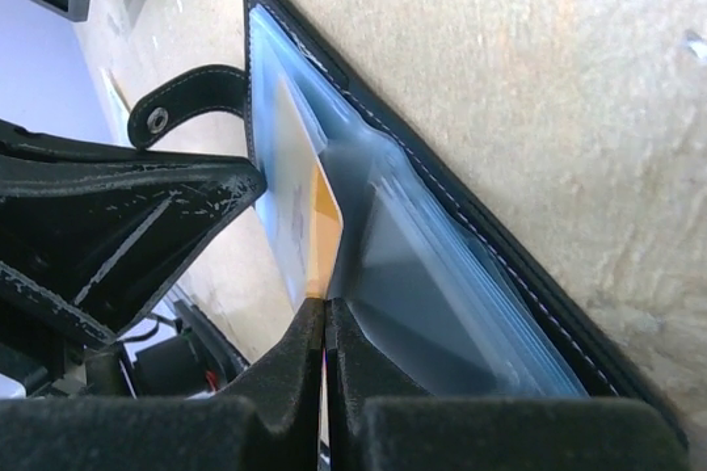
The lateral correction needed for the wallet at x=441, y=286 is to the right.
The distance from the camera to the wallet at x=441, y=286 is 11 cm.
